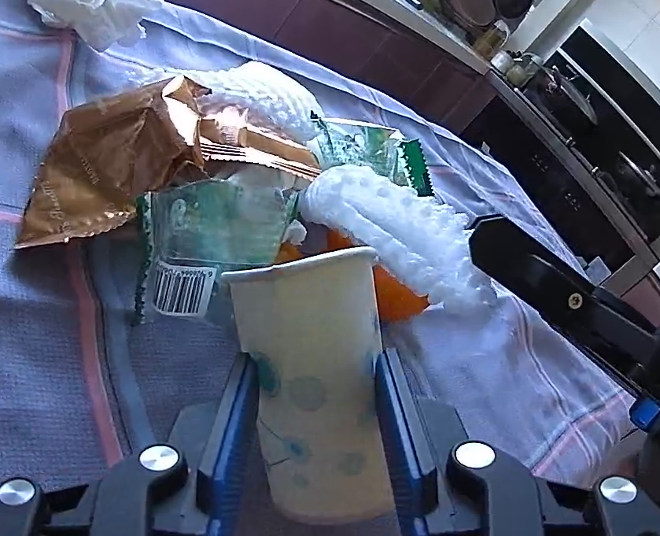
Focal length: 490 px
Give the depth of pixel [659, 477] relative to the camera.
Roughly 139 millimeters
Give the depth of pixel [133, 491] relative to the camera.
Roughly 67 millimeters
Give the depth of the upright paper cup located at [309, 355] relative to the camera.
Roughly 110 millimeters
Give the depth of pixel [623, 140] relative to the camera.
Roughly 1689 millimeters
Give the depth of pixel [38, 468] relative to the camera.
Roughly 109 millimeters
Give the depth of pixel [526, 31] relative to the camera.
Roughly 1872 millimeters
